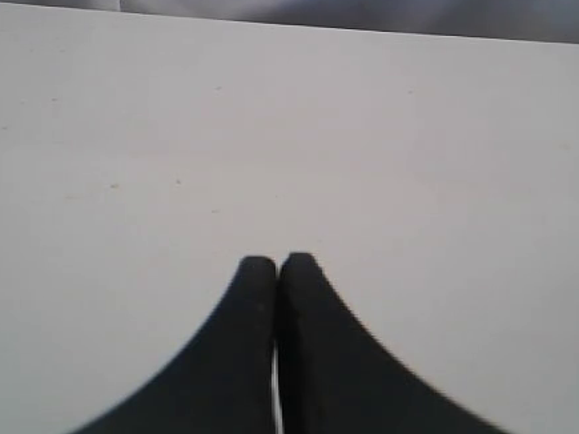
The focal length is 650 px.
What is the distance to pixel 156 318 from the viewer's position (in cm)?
35.0

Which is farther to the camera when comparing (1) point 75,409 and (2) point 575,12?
(2) point 575,12

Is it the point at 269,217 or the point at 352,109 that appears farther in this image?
the point at 352,109

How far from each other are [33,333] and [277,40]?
0.394 m

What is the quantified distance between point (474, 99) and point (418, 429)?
0.528 meters

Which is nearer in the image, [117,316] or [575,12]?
[117,316]

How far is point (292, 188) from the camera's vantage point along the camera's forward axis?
1.461 ft

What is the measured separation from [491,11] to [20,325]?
729 millimetres

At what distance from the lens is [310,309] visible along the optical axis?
3.78 inches

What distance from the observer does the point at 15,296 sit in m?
0.356

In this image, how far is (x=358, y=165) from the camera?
0.471 metres

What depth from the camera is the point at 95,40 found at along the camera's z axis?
0.614 meters

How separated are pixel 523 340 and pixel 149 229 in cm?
22.1

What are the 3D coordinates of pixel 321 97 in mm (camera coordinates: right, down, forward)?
(27, -101, 547)

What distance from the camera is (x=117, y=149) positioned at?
0.471 metres

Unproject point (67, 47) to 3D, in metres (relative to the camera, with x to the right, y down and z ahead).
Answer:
(-0.208, -0.158, 0.598)

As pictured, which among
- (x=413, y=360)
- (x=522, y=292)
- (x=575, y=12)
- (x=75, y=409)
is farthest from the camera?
(x=575, y=12)

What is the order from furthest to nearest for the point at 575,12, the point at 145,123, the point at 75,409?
the point at 575,12, the point at 145,123, the point at 75,409

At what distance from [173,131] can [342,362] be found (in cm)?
43.2

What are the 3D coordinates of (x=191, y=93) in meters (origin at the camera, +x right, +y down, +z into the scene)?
(-0.083, -0.103, 0.542)

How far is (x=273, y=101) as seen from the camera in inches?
21.14

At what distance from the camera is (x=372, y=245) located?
1.327ft

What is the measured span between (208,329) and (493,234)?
1.170 ft
